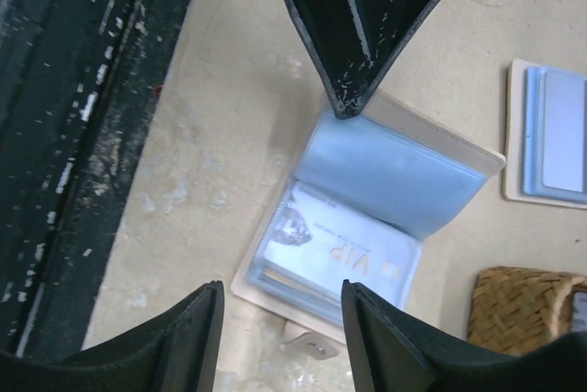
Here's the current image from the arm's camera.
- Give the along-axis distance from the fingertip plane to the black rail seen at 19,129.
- 4.3 inches
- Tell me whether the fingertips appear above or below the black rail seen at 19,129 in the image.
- below
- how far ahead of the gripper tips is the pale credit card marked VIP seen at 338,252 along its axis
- 2.5 inches
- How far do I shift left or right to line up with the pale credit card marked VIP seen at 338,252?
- right: 1.3 inches
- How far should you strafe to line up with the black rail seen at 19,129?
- left: 6.0 inches
